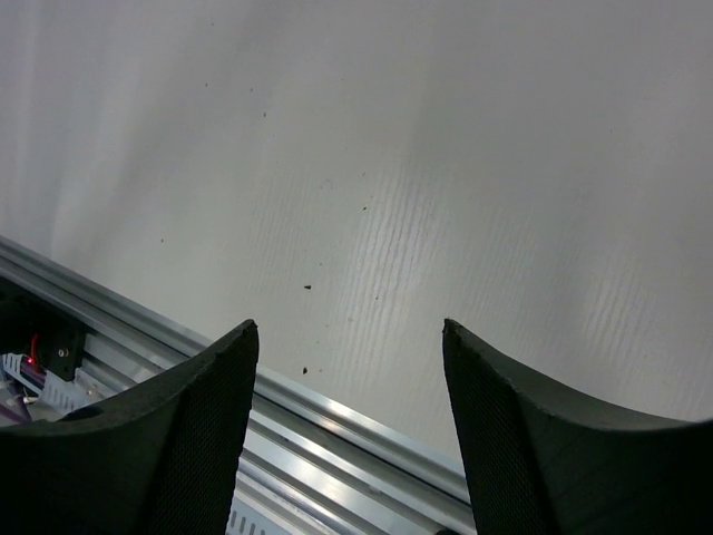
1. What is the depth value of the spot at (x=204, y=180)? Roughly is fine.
About 39 cm.
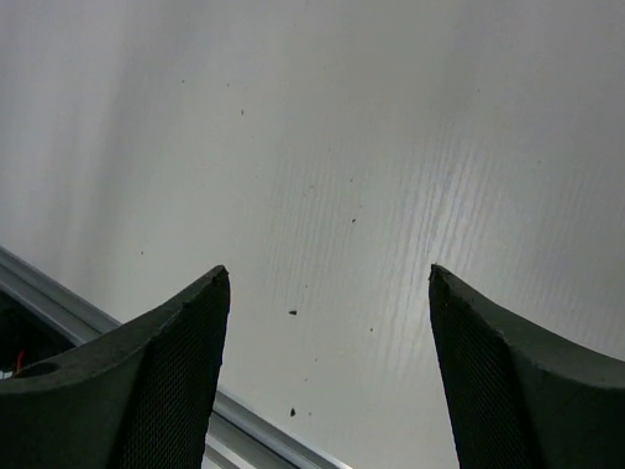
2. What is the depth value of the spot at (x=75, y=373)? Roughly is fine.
About 8 cm.
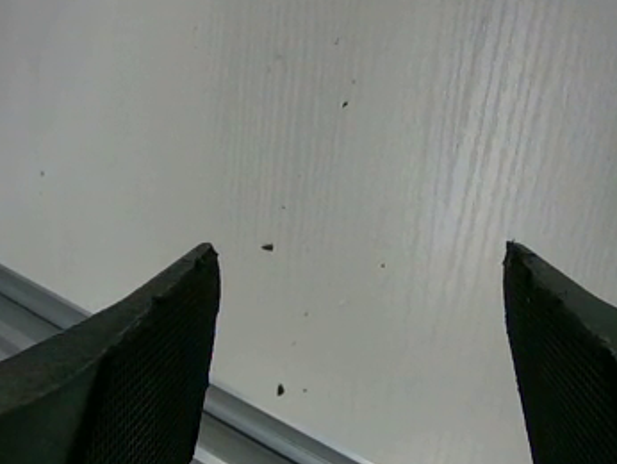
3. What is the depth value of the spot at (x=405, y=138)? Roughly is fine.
About 27 cm.
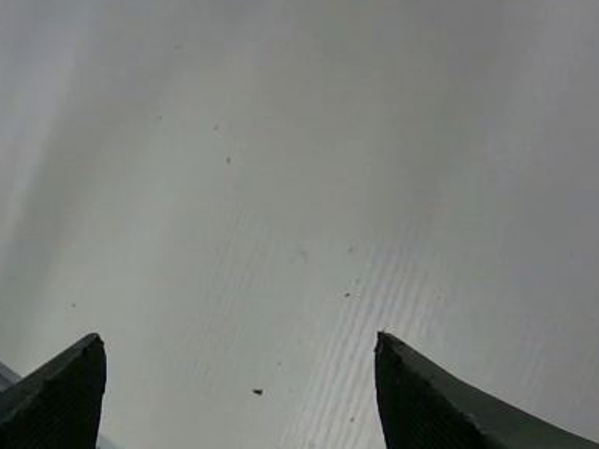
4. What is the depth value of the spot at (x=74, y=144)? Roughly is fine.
About 46 cm.
